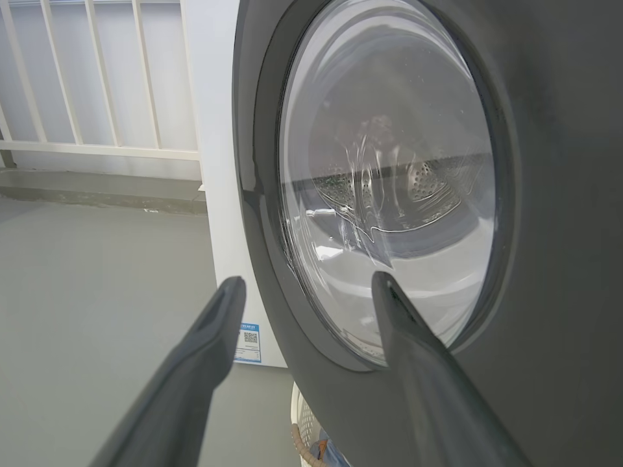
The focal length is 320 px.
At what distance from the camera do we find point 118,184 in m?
1.39

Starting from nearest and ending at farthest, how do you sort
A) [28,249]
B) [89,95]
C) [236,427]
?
[236,427], [28,249], [89,95]

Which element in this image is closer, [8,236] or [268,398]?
[268,398]

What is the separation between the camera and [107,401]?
58.6 centimetres

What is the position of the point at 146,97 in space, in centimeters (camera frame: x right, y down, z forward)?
(-65.1, -53.7, 125.3)

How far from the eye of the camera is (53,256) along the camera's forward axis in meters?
1.01

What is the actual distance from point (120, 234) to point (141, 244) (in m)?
0.12

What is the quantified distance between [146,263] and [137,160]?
0.67 m

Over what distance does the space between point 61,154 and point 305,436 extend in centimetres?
165.0

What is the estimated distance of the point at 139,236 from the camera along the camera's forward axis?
1.15 m

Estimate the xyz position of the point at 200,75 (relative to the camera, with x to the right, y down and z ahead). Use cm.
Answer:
(-14.7, -20.8, 41.7)

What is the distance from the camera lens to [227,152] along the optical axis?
457mm

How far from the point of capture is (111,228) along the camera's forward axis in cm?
119.8

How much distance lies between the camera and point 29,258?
99.9 centimetres

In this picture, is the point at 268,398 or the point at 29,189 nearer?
the point at 268,398

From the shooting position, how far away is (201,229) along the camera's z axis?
3.999ft

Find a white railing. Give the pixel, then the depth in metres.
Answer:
[66, 96], 1.261 metres

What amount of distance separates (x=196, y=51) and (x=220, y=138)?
0.11 m
